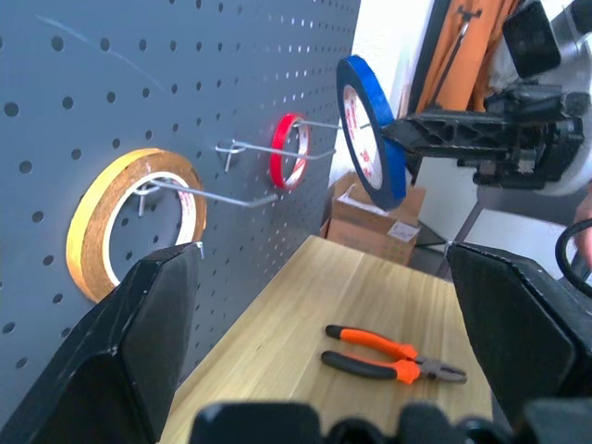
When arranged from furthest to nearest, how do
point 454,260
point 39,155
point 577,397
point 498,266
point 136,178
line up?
1. point 136,178
2. point 39,155
3. point 454,260
4. point 498,266
5. point 577,397

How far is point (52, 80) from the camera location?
154 mm

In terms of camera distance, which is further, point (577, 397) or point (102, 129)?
point (102, 129)

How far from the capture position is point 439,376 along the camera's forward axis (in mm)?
380

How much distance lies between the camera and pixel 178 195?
247 millimetres

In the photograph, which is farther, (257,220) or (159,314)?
(257,220)

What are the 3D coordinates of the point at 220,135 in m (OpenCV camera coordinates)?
(-0.056, -0.068, 0.279)

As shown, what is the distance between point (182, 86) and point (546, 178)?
0.731ft

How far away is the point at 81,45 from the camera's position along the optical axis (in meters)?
0.16

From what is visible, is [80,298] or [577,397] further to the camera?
[80,298]

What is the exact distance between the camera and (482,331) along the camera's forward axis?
0.09 meters

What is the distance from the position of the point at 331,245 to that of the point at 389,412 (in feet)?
0.90

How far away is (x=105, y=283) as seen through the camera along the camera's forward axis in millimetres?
198

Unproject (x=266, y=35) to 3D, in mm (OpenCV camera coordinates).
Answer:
(-23, -156, 301)

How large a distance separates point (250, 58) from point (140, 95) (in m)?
0.12

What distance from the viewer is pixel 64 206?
0.17 meters

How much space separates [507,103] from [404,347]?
0.28 metres

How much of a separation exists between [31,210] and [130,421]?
0.14m

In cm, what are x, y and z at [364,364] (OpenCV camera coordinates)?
(7.1, 14.3, 37.1)

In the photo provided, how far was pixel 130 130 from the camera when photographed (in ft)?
0.65

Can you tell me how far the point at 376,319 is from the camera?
0.44m

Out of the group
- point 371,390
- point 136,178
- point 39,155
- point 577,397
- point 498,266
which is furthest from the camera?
point 371,390

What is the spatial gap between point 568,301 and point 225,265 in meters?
0.30
